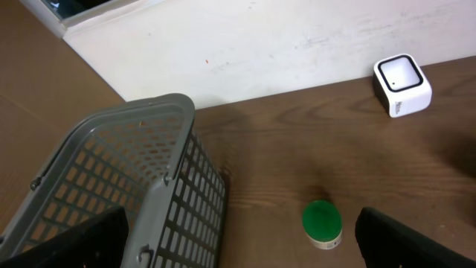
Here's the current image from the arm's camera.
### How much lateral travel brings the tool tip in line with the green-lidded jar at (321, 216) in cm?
14.0 right

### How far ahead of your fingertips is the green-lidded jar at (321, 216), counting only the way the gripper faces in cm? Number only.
24.0

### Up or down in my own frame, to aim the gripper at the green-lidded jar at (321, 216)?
down

